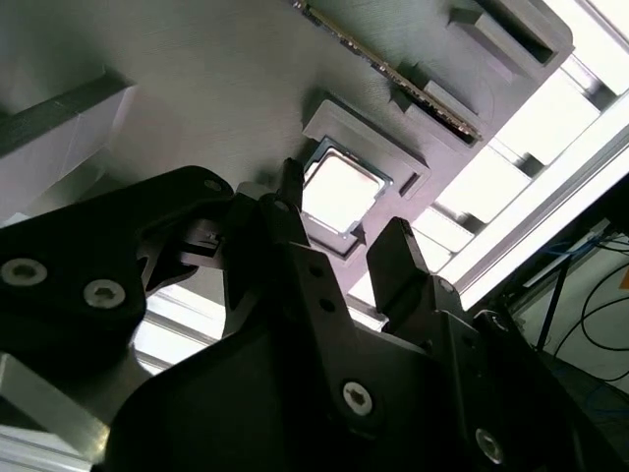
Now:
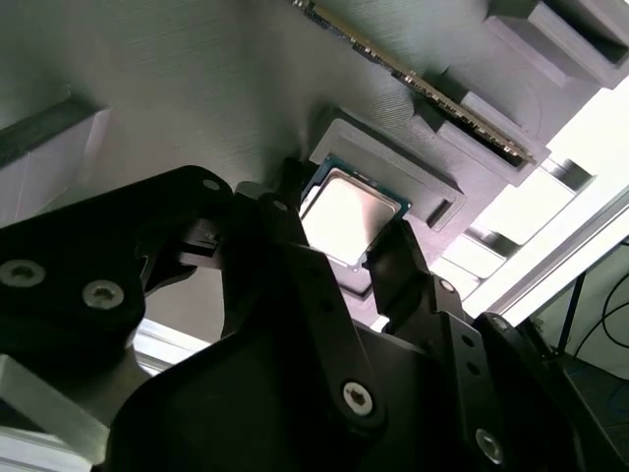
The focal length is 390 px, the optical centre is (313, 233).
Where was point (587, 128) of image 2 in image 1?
[534, 118]
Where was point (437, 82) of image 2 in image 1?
[409, 73]
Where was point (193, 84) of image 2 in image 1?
[208, 67]
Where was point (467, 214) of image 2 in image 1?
[433, 187]
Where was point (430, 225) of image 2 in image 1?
[402, 194]
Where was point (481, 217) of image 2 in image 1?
[447, 192]
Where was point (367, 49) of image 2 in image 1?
[350, 43]
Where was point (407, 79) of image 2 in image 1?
[381, 68]
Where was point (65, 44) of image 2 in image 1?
[104, 30]
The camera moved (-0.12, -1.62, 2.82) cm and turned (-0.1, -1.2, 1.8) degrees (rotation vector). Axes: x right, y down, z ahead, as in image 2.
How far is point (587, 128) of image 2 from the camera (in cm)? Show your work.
Match in image 1: (534, 118)
Lens distortion: small
Corrected for the turn = (534, 118) rotated by (0.1, 1.2, -1.8) degrees = (541, 109)
Parallax in x = 541 - 587 = -46 px
Pixels from centre = 541 - 313 = 228 px
Depth = (focal length * move right - pixels from centre * move ahead) / parallax = (390 * (-0.12) - 228 * 2.82) / (-46) = (-46.8 - 642.96) / (-46) = -689.76 / (-46) = 15.0 cm
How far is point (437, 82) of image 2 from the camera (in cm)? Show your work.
Match in image 1: (409, 73)
Lens distortion: small
Corrected for the turn = (409, 73) rotated by (0.1, 1.2, -1.8) degrees = (413, 68)
Parallax in x = 413 - 437 = -24 px
Pixels from centre = 413 - 313 = 100 px
Depth = (focal length * move right - pixels from centre * move ahead) / parallax = (390 * (-0.12) - 100 * 2.82) / (-24) = (-46.8 - 282) / (-24) = -328.8 / (-24) = 13.7 cm
